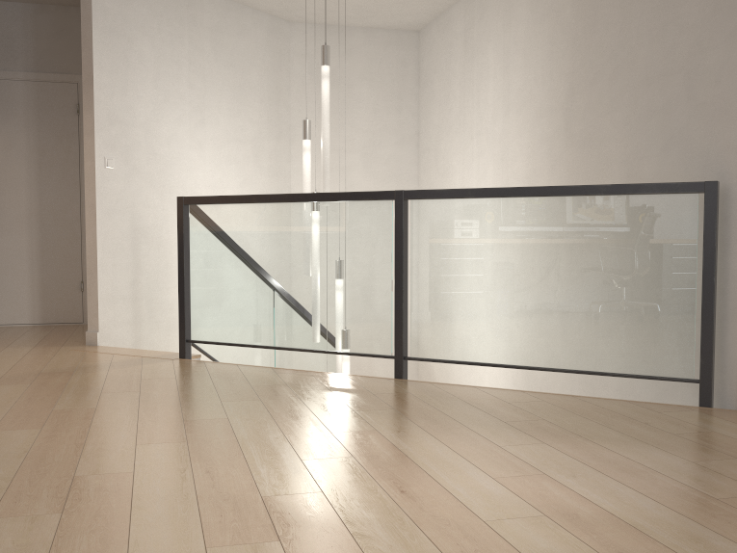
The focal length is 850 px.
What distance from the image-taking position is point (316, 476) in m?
2.68

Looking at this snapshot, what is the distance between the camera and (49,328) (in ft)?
23.6

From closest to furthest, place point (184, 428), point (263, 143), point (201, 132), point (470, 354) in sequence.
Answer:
point (184, 428)
point (470, 354)
point (201, 132)
point (263, 143)

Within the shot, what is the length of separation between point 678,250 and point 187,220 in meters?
2.94

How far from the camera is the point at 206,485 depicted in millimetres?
2596

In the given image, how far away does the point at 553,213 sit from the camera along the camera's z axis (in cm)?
410

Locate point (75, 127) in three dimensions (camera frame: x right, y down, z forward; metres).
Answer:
(-2.49, -1.27, 7.40)

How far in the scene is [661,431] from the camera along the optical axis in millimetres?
3284

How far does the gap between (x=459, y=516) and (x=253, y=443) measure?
3.51 ft

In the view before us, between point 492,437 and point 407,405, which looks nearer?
point 492,437

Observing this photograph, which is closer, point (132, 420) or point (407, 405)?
point (132, 420)

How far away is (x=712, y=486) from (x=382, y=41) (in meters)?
6.22

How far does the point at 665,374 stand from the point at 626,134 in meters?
1.40

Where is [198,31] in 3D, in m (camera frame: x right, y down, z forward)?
(-1.33, -1.92, 6.79)

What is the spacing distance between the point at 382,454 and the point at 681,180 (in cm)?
214

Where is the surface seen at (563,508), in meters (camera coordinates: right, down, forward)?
(0.54, 0.64, 2.35)

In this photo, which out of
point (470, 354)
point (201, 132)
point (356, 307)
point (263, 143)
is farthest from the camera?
point (263, 143)

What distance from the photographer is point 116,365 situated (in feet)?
16.6

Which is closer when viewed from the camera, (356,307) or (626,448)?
(626,448)

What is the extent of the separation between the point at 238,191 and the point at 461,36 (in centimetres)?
225

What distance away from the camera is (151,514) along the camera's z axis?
91.3 inches

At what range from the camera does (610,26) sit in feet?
15.5

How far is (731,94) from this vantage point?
146 inches
